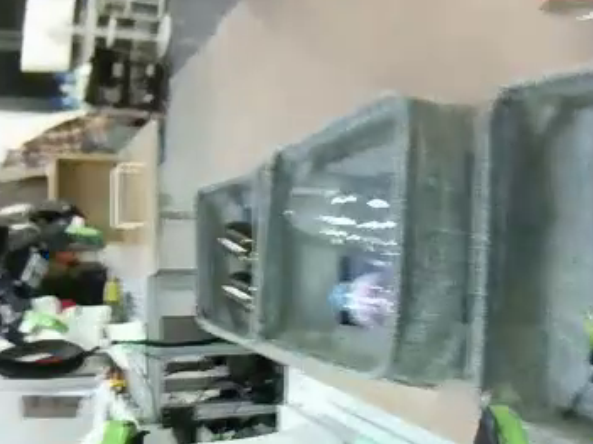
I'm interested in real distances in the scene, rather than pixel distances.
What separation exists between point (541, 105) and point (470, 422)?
27.8 cm

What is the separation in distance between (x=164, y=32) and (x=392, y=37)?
182.67 inches

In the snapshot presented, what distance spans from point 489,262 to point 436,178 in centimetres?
8.5

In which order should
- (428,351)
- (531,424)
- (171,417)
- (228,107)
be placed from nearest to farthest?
(531,424)
(428,351)
(228,107)
(171,417)

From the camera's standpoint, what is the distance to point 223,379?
2.429m

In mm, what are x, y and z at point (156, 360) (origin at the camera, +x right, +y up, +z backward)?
(-518, -507, -2182)

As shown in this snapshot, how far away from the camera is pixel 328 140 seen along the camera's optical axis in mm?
595

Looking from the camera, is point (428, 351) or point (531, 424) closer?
point (531, 424)

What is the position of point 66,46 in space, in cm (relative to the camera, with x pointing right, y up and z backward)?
(-189.4, 147.7, -472.5)

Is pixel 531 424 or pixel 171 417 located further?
pixel 171 417

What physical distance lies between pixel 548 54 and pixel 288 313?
39.6 cm

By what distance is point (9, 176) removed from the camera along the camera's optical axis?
4.376 metres

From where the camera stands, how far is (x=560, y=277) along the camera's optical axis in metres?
0.399

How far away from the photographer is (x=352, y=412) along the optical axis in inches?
36.43

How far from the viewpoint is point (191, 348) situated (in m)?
2.259

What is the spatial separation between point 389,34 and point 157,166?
1.736 metres

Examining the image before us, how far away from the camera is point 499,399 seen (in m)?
0.378

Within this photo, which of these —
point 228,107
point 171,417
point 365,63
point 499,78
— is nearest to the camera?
point 499,78

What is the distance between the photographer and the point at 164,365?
7.352 ft

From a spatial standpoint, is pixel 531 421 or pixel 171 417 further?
pixel 171 417

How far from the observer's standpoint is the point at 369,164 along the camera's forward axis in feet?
2.082

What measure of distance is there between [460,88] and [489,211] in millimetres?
188

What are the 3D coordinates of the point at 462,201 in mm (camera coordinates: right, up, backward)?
(121, 16, -439)
